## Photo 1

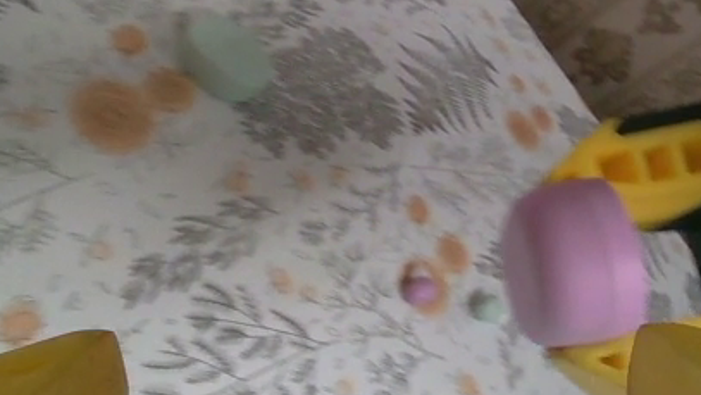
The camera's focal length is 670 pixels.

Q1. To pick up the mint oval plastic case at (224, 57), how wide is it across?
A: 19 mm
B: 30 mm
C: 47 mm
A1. C

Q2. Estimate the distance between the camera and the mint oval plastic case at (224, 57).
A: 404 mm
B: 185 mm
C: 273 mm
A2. A

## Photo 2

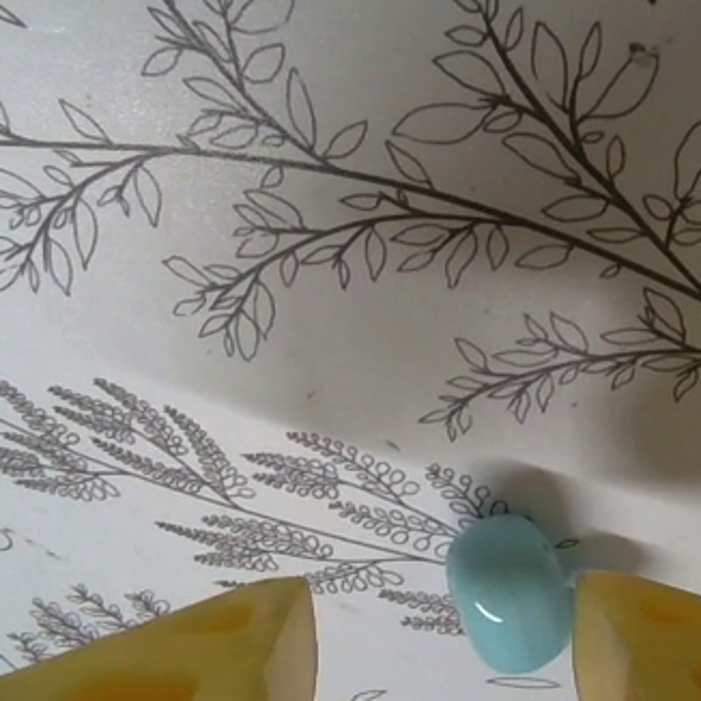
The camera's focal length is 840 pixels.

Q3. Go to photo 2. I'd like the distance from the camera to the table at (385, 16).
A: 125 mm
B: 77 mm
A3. B

